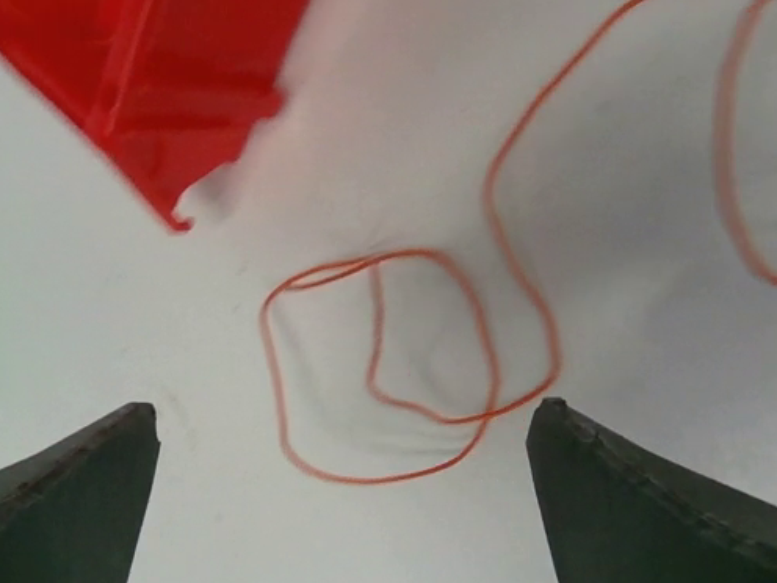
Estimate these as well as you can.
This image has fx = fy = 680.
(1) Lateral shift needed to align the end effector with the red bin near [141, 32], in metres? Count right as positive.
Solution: -0.055
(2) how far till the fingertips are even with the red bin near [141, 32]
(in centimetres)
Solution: 9.9
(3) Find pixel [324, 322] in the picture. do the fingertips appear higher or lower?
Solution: lower
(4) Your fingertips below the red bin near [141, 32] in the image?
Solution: yes
